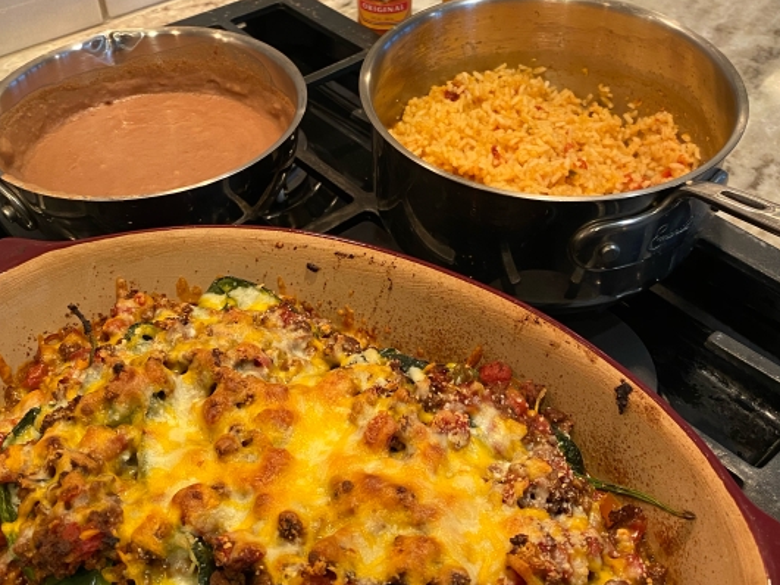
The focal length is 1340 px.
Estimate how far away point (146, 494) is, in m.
0.620
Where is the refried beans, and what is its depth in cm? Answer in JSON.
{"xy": [138, 131], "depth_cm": 81.6}
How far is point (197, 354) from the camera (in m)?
0.663
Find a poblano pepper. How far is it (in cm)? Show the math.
Position in the image: (602, 485)
Opposite edges: (551, 426), (692, 519)
Apparent span = sqrt((692 - 551)^2 + (519 - 426)^2) = 169 px
Actual span: about 8.3 cm
Distance from the camera = focal length * actual span / apparent span = 1340 * 8.3 / 169 = 65.8 cm
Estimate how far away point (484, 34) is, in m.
0.856
